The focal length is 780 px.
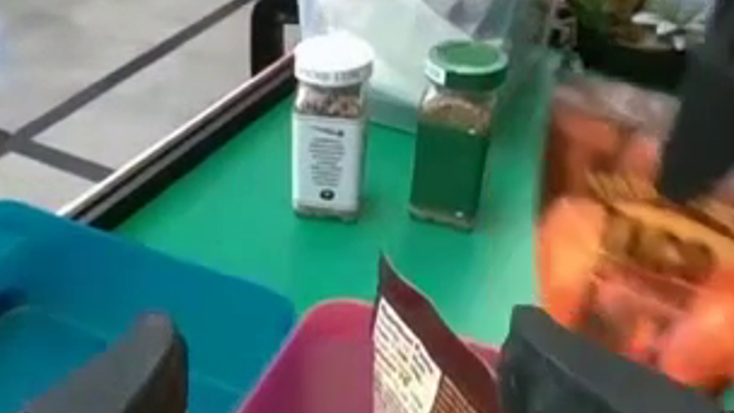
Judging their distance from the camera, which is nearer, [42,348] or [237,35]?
[42,348]

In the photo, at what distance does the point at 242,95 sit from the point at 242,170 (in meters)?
0.081

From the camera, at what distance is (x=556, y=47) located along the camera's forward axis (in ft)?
2.362

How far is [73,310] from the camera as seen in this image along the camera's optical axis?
40.3 cm

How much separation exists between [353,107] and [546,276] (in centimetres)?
22.6

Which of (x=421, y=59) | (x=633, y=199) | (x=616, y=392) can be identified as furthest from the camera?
(x=421, y=59)

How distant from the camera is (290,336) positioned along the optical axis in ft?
1.034

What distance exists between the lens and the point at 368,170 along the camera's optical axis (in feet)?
1.807

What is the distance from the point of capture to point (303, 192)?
49.3 cm

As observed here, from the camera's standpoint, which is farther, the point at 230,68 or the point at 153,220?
the point at 230,68

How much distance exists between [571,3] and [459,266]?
0.265 metres

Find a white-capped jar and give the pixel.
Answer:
(331,126)

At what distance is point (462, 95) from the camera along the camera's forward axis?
1.484 ft

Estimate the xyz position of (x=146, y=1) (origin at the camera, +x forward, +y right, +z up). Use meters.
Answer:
(2.933, -0.853, 0.791)

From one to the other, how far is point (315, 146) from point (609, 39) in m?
0.267

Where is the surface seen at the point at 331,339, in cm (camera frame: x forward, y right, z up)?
(33.8, -1.6, -5.7)

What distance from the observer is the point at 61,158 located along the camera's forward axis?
79.94 inches

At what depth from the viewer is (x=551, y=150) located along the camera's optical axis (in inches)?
9.70

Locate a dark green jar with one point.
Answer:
[455,136]
